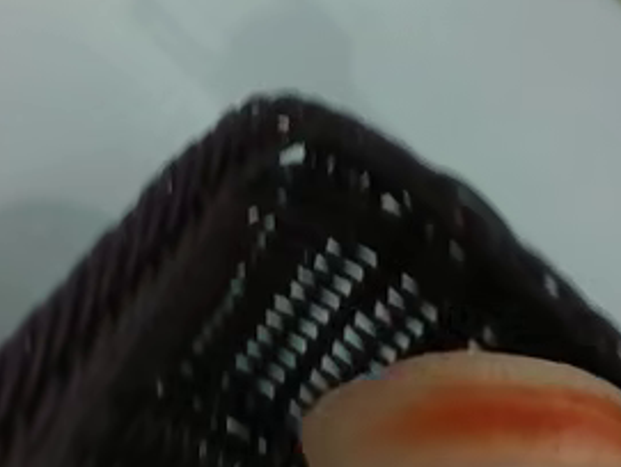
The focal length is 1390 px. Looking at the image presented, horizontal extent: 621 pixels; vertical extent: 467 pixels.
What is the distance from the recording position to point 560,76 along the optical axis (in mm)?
722

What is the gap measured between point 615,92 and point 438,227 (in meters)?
0.361

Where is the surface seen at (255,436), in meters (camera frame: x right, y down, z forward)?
(-0.017, 0.063, 0.436)

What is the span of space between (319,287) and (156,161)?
0.106 metres

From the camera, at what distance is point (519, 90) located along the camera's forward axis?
692 millimetres

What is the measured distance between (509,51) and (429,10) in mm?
49

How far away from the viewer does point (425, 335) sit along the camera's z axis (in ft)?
1.410

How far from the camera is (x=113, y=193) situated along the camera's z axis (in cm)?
48.1

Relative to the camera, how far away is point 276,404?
44.1cm

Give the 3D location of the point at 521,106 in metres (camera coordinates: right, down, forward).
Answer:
(0.102, -0.062, 0.684)

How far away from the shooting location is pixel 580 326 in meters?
0.411

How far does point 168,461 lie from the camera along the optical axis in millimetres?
410

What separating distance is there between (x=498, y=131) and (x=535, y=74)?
0.066m

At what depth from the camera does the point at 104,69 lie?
1.699 ft

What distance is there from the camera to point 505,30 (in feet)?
2.369

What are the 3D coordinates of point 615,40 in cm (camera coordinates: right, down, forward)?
(16.7, -10.7, 78.4)
